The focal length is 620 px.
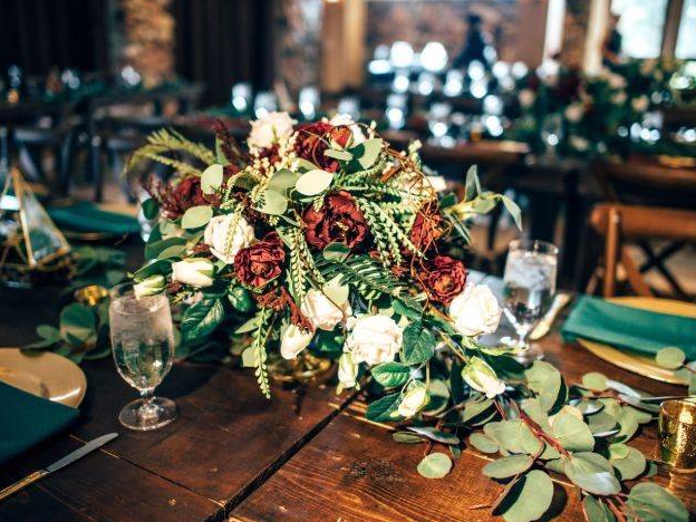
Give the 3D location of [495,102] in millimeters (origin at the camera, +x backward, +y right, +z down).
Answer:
(-6175, 1467, -1580)

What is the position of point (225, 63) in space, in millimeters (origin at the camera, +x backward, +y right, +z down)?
(-8296, -1656, -2682)

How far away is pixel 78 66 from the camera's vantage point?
6.70m

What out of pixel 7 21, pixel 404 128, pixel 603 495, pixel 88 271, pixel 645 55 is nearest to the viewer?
pixel 603 495

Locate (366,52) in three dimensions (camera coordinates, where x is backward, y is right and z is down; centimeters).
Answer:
(-925, 27, -312)

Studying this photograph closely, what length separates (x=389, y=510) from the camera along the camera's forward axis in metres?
0.68

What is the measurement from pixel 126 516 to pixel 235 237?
1.12ft

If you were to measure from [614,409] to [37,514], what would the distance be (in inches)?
28.9

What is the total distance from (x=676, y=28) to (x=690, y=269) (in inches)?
166

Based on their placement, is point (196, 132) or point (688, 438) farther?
point (196, 132)

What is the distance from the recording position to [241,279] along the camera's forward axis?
76cm

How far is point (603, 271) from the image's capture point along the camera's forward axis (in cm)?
159

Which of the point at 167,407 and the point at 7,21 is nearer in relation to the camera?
the point at 167,407

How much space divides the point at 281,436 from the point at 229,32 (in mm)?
8352

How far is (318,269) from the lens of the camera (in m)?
0.81

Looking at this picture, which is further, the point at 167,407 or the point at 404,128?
the point at 404,128

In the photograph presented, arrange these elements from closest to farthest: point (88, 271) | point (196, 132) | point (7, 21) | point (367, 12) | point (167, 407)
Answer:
1. point (167, 407)
2. point (88, 271)
3. point (196, 132)
4. point (7, 21)
5. point (367, 12)

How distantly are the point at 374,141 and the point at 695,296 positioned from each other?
5.21 ft

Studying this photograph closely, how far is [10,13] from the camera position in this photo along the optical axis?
601cm

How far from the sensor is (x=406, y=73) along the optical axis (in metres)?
8.51

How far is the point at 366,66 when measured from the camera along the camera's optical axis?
9.24m

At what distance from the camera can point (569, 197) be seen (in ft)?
9.86

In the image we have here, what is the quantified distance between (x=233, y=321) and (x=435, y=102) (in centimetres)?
576
